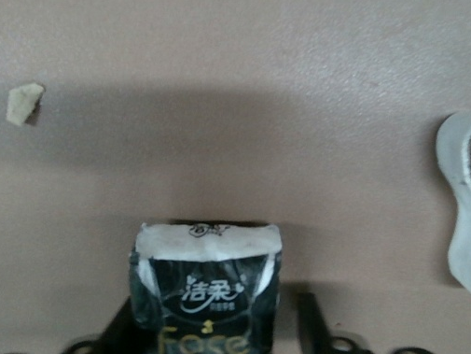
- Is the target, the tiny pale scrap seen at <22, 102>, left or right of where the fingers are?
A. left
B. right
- A.
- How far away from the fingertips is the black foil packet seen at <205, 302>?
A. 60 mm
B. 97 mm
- A.
